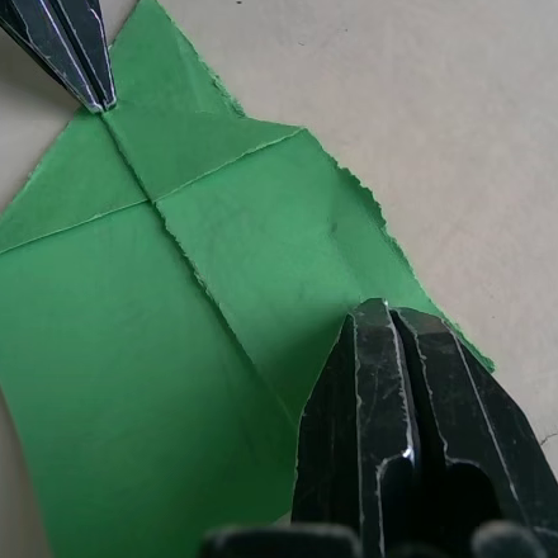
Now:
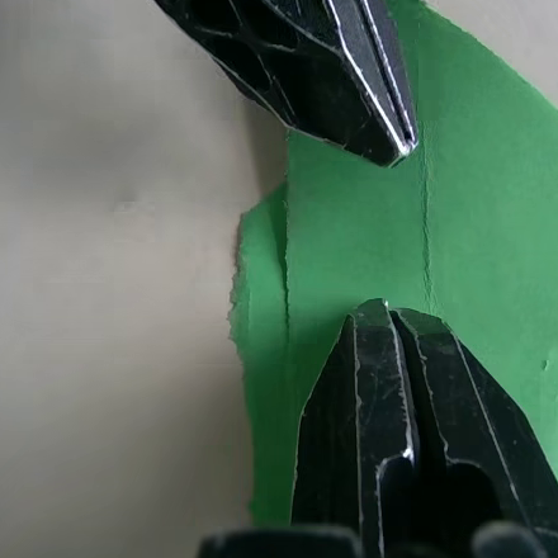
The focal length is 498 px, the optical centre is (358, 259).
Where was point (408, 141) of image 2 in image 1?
moved
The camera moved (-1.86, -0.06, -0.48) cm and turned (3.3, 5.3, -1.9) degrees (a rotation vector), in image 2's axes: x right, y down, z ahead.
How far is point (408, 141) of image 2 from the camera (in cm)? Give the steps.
In image 1: it moved, so can't triangulate
Estimated depth ~ 8.5 cm
